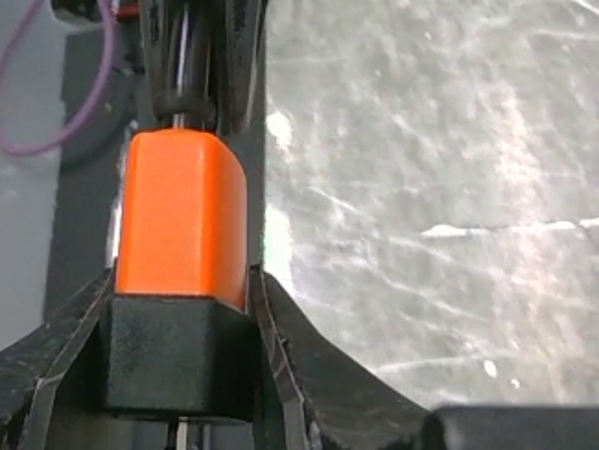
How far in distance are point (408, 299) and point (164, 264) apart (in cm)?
36.4

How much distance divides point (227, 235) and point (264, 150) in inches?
15.98

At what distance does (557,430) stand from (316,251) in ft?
1.451

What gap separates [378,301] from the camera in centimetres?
45.9

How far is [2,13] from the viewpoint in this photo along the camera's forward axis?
604mm

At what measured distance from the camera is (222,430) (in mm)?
449

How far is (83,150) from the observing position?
53.5cm

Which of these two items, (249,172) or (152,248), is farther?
(249,172)

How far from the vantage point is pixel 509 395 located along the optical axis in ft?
1.399

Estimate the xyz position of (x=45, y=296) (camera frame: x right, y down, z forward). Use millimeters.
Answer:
(-179, 50, 496)

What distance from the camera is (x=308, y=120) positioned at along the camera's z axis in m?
0.514

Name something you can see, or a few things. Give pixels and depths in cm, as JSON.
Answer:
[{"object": "counter", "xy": [494, 130], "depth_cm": 48.7}]

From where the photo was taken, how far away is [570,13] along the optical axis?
50.8cm

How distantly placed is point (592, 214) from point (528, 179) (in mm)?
42

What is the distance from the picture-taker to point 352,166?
1.624ft

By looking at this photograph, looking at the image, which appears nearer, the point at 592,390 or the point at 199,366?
the point at 199,366

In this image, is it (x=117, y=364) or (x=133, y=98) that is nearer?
(x=117, y=364)

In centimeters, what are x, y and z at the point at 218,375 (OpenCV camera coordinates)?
(-1.1, 2.1, 10.1)
